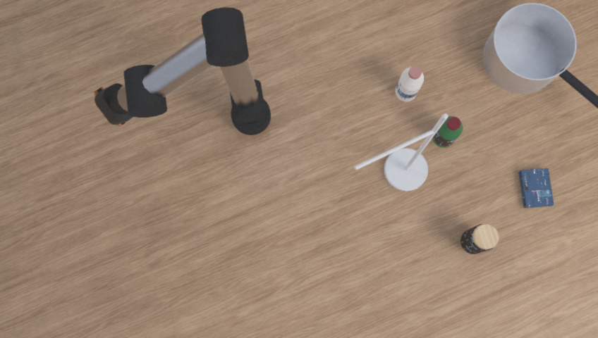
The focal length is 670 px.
(1) i wonder if the box @ (536, 188) is wider than 0.1 ft
Reply YES or NO.
Solution: YES
(2) I'm about to grab the jar @ (479, 239). How wide is it, in feet? Digits only.
Solution: 0.2
(3) Between the box @ (536, 188) and the bottle @ (448, 132), what's the distance, in feet? Digits only.
Solution: 0.9
(4) Tell me the distance between the camera and the bottle @ (448, 132). Report lengths in feet. Digits only.
Solution: 5.2
(5) Looking at this photo, what's the depth of the jar @ (479, 239), in feet? Digits only.
Solution: 5.0
